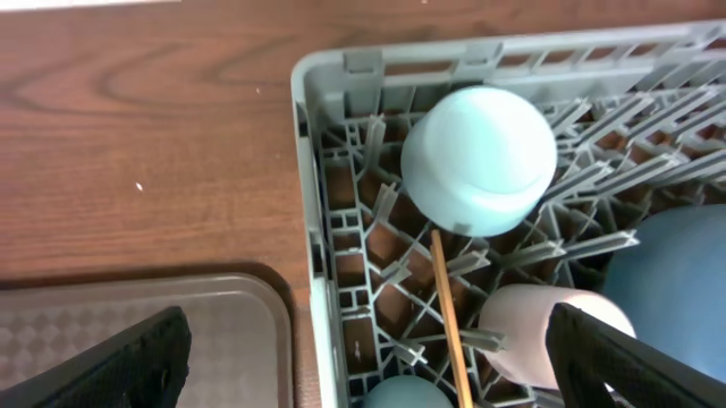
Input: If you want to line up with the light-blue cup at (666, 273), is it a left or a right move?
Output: Right.
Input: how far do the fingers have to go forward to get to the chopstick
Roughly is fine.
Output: About 19 centimetres.
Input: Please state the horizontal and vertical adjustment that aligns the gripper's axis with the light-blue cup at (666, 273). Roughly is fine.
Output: Right 20 centimetres and down 7 centimetres.
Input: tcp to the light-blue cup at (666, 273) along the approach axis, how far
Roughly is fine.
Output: About 13 centimetres.
